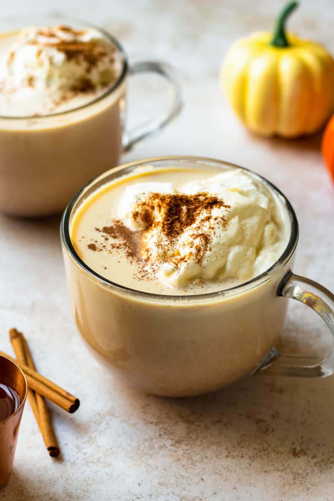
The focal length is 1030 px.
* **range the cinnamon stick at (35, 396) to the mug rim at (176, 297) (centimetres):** 9.9
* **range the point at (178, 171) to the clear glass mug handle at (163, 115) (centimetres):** 13.1
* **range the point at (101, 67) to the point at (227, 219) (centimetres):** 16.7
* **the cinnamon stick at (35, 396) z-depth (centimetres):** 45.6
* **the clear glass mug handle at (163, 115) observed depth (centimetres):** 59.9
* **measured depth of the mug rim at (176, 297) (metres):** 0.394
